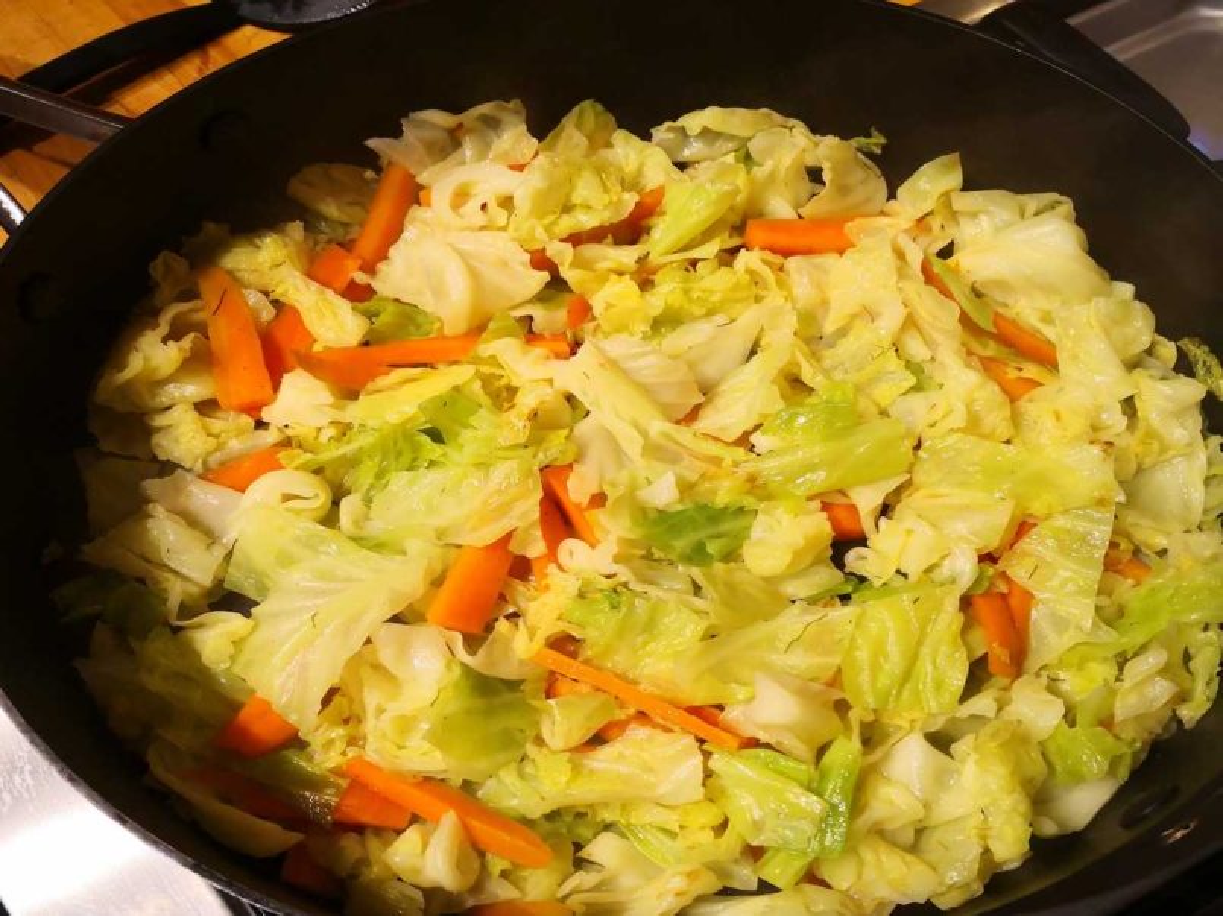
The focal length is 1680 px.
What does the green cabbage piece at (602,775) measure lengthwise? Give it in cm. 6.0cm
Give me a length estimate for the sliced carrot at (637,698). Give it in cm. 6.1cm
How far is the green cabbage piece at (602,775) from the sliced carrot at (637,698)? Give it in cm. 2.3cm
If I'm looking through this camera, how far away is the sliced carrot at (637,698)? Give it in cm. 45.5cm
